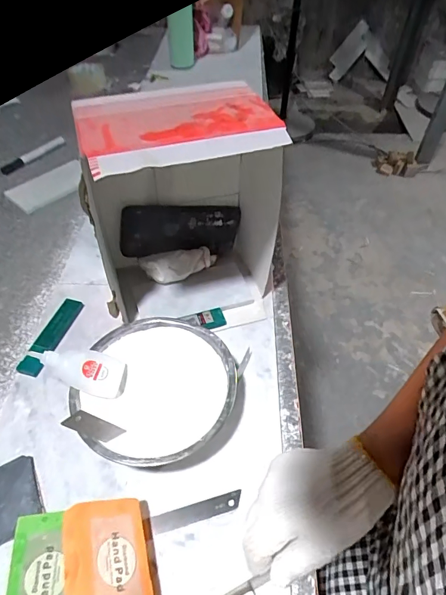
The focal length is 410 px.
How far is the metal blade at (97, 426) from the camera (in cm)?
37.1
